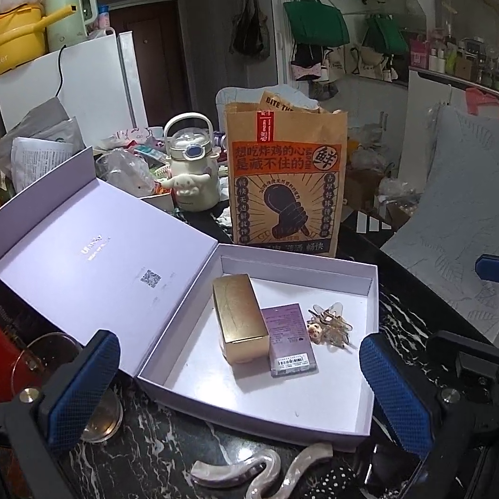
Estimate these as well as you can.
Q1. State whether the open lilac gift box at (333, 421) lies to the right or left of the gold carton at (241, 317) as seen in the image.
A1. right

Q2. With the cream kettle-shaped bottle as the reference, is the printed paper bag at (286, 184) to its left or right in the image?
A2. right

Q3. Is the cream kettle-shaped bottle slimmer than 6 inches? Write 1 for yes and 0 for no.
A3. 1

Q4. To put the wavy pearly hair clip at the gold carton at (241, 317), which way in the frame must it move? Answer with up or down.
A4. up

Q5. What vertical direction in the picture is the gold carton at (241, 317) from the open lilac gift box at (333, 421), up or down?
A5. up

